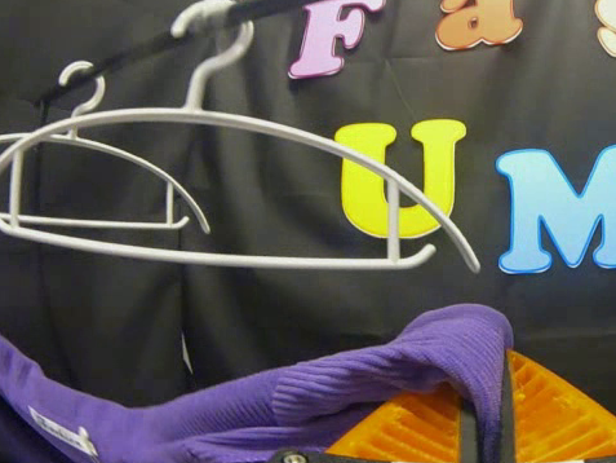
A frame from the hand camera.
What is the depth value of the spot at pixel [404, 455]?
8.7 centimetres
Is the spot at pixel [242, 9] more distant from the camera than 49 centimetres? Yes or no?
No
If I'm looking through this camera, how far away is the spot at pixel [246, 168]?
110.1 centimetres
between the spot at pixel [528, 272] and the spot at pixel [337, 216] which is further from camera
The spot at pixel [337, 216]
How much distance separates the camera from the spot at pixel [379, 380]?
12.1 centimetres
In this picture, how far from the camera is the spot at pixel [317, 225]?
98.1 centimetres
